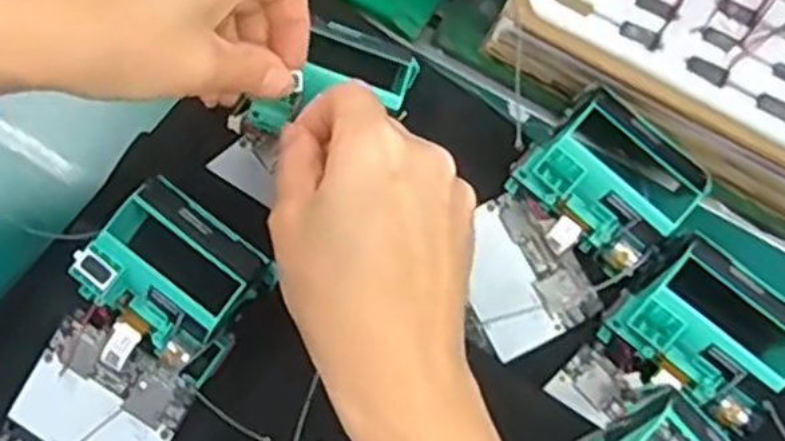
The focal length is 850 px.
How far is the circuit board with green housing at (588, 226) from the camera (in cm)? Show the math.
Endpoints: (661, 135), (471, 338)
Actual span ~ 12.3 cm
Apparent span = sqrt((661 - 471)**2 + (338 - 135)**2) = 278 px
Depth = focal length * actual span / apparent span = 850 * 12.3 / 278 = 37.6 cm
